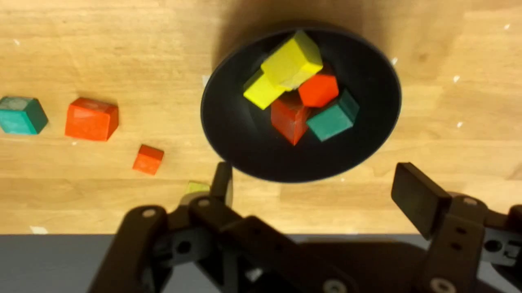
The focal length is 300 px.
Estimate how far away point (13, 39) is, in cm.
27.3
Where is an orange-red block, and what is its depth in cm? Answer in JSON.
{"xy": [319, 90], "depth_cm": 27.7}
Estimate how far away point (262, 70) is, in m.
0.27
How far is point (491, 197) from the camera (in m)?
0.45
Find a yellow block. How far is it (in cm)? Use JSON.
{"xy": [285, 67], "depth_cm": 25.4}
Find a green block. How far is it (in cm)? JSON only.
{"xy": [330, 121], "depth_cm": 28.8}
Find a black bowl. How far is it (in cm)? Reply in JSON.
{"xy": [244, 138], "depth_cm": 32.0}
